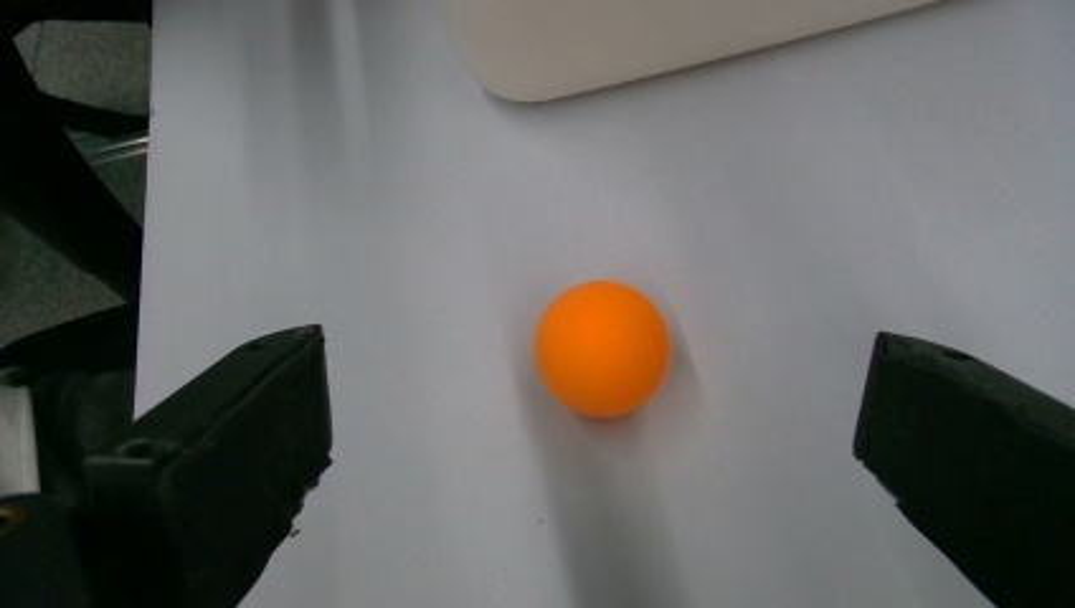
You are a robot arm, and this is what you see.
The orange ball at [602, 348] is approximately 4 centimeters in width.
